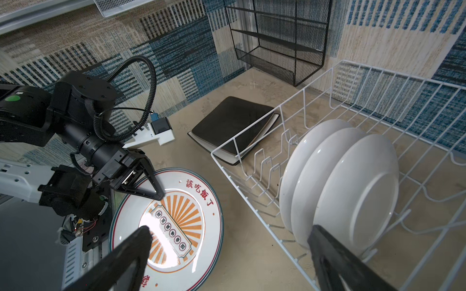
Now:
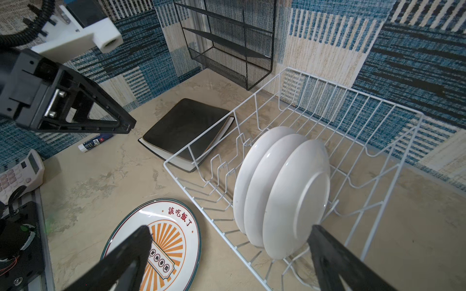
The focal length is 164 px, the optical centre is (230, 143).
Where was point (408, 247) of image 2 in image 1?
out of view
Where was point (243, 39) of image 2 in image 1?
[292, 35]
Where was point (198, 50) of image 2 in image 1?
[244, 50]
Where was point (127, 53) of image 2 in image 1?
[182, 57]
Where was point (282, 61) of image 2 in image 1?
[336, 54]
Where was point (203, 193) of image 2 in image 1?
[246, 186]
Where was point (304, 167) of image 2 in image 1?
[366, 164]
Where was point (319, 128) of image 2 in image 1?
[382, 128]
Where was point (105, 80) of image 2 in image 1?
[163, 81]
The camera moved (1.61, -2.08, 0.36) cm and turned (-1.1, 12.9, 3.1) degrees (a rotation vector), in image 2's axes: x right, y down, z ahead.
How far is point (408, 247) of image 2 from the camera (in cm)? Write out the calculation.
In image 1: out of view, so can't triangulate
Depth by eye ≈ 30.4 cm
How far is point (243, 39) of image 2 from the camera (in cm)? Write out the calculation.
In image 1: (292, 35)
Lens distortion: small, but non-square pixels can throw off triangulation
Depth by eye ≈ 58.3 cm
